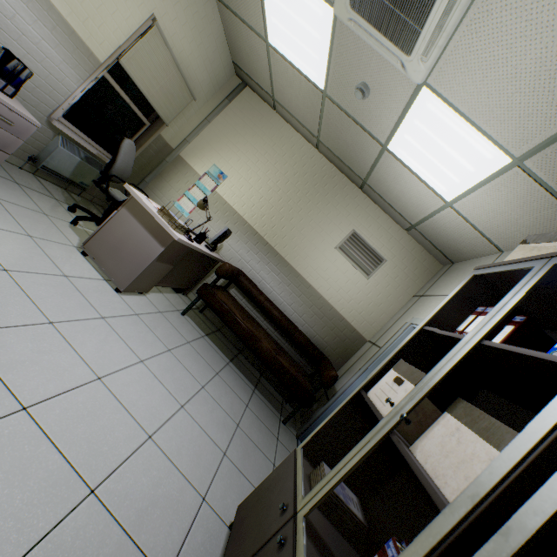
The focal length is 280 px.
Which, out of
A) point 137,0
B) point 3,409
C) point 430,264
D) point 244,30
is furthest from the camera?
point 430,264

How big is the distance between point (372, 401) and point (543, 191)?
223 cm

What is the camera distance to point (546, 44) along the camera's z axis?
158cm

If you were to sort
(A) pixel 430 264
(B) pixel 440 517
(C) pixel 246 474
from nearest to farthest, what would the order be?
(B) pixel 440 517, (C) pixel 246 474, (A) pixel 430 264

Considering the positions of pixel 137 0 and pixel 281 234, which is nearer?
pixel 137 0

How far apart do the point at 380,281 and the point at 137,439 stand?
3870 mm

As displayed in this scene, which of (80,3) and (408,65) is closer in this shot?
(408,65)

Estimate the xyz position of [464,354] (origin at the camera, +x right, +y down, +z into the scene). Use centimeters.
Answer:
(78, 32, 117)

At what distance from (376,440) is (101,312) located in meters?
2.32

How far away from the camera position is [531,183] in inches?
89.4

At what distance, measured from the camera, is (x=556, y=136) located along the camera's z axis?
1.89 meters

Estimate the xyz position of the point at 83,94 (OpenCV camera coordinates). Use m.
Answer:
(-2.34, -2.20, 3.33)

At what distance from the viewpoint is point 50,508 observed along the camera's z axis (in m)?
1.10

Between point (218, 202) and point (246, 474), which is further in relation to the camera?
point (218, 202)

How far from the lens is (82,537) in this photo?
3.63 ft

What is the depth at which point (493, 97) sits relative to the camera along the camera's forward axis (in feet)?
6.57

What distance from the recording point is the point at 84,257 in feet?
9.64

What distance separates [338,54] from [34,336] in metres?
3.49

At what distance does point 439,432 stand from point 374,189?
381cm

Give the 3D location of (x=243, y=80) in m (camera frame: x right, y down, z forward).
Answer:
(-0.61, -3.44, 4.84)

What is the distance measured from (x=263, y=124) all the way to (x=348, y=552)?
5.31 m

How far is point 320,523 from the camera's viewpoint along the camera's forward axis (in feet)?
4.23

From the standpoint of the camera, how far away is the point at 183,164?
15.9 feet
